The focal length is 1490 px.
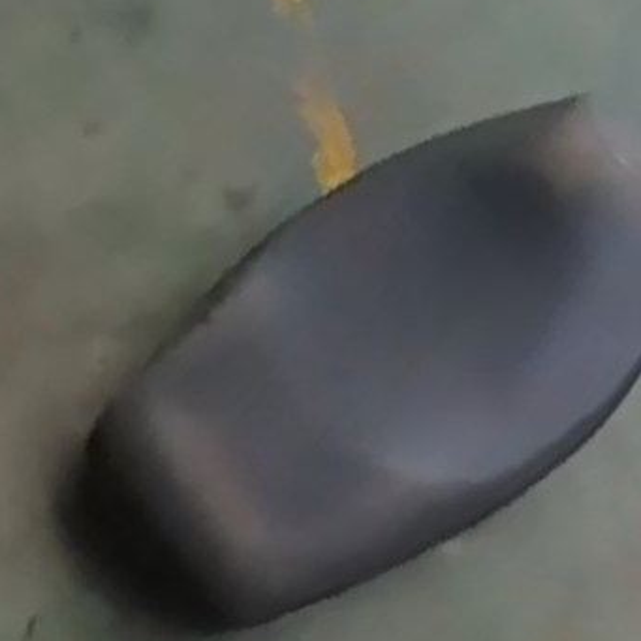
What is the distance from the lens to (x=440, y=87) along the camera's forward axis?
5.292 feet

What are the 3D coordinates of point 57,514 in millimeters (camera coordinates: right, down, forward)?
(-254, 187, 1419)

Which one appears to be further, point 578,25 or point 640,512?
point 578,25

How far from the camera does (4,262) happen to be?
1.555 meters

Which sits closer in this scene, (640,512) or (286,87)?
(640,512)

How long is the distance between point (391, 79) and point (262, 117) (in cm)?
14.4

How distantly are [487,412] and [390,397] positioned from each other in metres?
0.093

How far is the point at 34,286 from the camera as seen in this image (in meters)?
1.567

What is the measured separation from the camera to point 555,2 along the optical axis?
1.621 m

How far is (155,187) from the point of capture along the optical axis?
5.157 ft

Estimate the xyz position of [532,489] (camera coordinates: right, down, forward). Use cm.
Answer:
(19.9, 15.9, 139.3)

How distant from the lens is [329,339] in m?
1.397

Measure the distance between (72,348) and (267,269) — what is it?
0.707 ft

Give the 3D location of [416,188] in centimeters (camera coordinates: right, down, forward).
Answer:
(9.0, -12.3, 142.3)

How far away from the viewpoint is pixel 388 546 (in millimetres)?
1383

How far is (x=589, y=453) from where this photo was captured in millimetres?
1405

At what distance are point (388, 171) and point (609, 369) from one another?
280 millimetres

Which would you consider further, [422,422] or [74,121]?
[74,121]

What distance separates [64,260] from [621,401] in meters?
0.584

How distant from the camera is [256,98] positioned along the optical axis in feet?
5.331

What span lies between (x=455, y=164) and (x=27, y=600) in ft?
1.890
